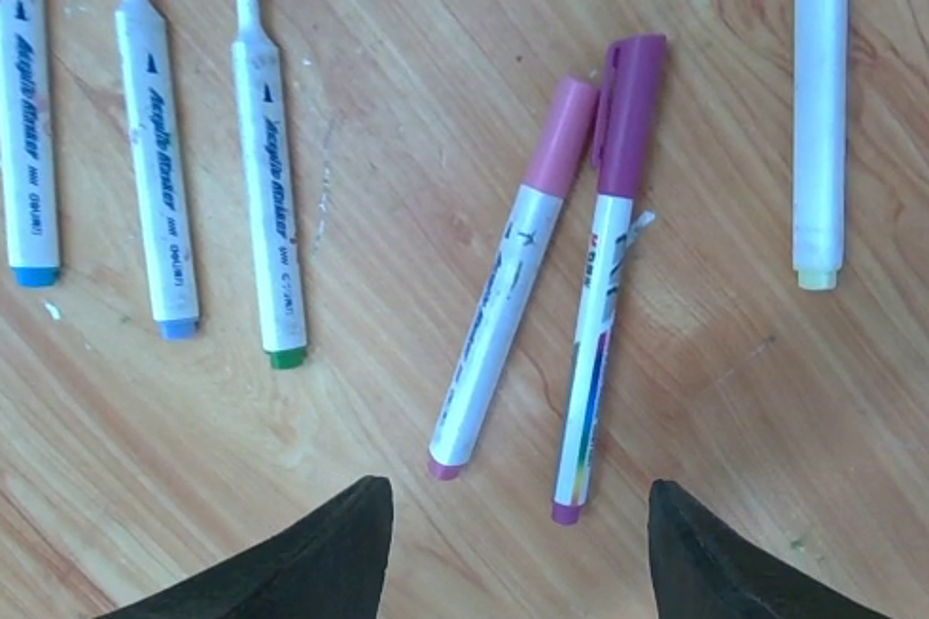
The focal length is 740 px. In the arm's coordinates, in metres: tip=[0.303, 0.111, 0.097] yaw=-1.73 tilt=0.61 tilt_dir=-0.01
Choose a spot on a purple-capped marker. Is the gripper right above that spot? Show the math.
Purple-capped marker: at (629, 86)
Spot straight below the gripper: (554, 396)
Offset right in the image ≈ 0.020 m
Offset up in the image ≈ 0.088 m
Image right, in the arm's axes = (cos(yaw), sin(yaw)) = (cos(-1.73), sin(-1.73)) = (-0.159, -0.987)
Image up, in the arm's axes = (-sin(yaw), cos(yaw)) = (0.987, -0.159)
Move = offset right · image right + offset up · image up = 0.020 · (-0.159, -0.987) + 0.088 · (0.987, -0.159) = (0.084, -0.034) m
Goal = tip + move = (0.303, 0.111) + (0.084, -0.034) = (0.387, 0.077) m
Length of the move = √(0.084² + (-0.034)²) = 0.091 m
Lined up (within 0.02 m)? 0.091 ≥ 0.02, so no
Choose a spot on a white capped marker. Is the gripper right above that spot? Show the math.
White capped marker: at (818, 122)
Spot straight below the gripper: (554, 396)
Offset right in the image ≈ 0.068 m
Offset up in the image ≈ 0.079 m
Image right, in the arm's axes = (cos(yaw), sin(yaw)) = (cos(-1.73), sin(-1.73)) = (-0.159, -0.987)
Image up, in the arm's axes = (-sin(yaw), cos(yaw)) = (0.987, -0.159)
Move = offset right · image right + offset up · image up = 0.068 · (-0.159, -0.987) + 0.079 · (0.987, -0.159) = (0.067, -0.080) m
Goal = tip + move = (0.303, 0.111) + (0.067, -0.080) = (0.370, 0.031) m
Length of the move = √(0.067² + (-0.080)²) = 0.104 m
Lined up (within 0.02 m)? 0.104 ≥ 0.02, so no
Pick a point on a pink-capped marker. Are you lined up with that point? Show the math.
Pink-capped marker: at (560, 133)
Spot straight below the gripper: (554, 396)
Offset right in the image ≈ 0.002 m
Offset up in the image ≈ 0.076 m
Image right, in the arm's axes = (cos(yaw), sin(yaw)) = (cos(-1.73), sin(-1.73)) = (-0.159, -0.987)
Image up, in the arm's axes = (-sin(yaw), cos(yaw)) = (0.987, -0.159)
Move = offset right · image right + offset up · image up = 0.002 · (-0.159, -0.987) + 0.076 · (0.987, -0.159) = (0.075, -0.014) m
Goal = tip + move = (0.303, 0.111) + (0.075, -0.014) = (0.378, 0.097) m
Length of the move = √(0.075² + (-0.014)²) = 0.076 m
Lined up (within 0.02 m)? 0.076 ≥ 0.02, so no
